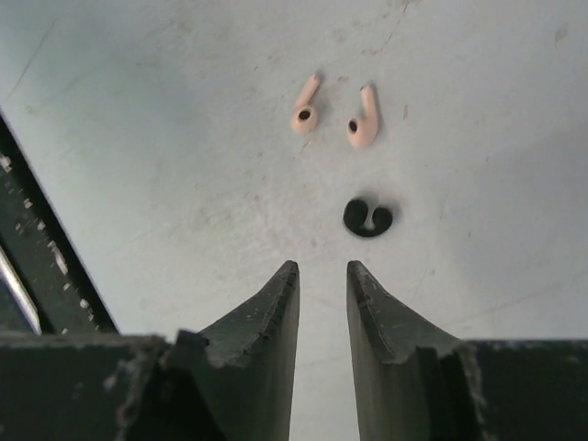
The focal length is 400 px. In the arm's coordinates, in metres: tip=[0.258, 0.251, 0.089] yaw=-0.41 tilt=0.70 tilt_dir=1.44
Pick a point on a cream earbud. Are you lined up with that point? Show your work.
Cream earbud: at (361, 126)
Spot straight below the gripper: (352, 226)
Error right in the picture ≈ 0.004 m
Error up in the picture ≈ 0.053 m
Picture right, in the arm's axes = (cos(yaw), sin(yaw)) = (cos(-0.41), sin(-0.41)) = (0.917, -0.399)
Picture up, in the arm's axes = (-sin(yaw), cos(yaw)) = (0.399, 0.917)
Move = error right · picture right + error up · picture up = 0.004 · (0.917, -0.399) + 0.053 · (0.399, 0.917) = (0.025, 0.047) m
Goal = tip + move = (0.258, 0.251) + (0.025, 0.047) = (0.283, 0.298) m
Distance to move = √(0.025² + 0.047²) = 0.053 m
Lined up (within 0.02 m)? 0.053 ≥ 0.02, so no
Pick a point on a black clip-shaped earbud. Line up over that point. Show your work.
Black clip-shaped earbud: at (356, 211)
Spot straight below the gripper: (352, 226)
Error right in the picture ≈ 0.002 m
Error up in the picture ≈ 0.008 m
Picture right, in the arm's axes = (cos(yaw), sin(yaw)) = (cos(-0.41), sin(-0.41)) = (0.917, -0.399)
Picture up, in the arm's axes = (-sin(yaw), cos(yaw)) = (0.399, 0.917)
Move = error right · picture right + error up · picture up = 0.002 · (0.917, -0.399) + 0.008 · (0.399, 0.917) = (0.005, 0.007) m
Goal = tip + move = (0.258, 0.251) + (0.005, 0.007) = (0.263, 0.258) m
Distance to move = √(0.005² + 0.007²) = 0.009 m
Lined up before moving (within 0.02 m)? 0.009 < 0.02, so yes
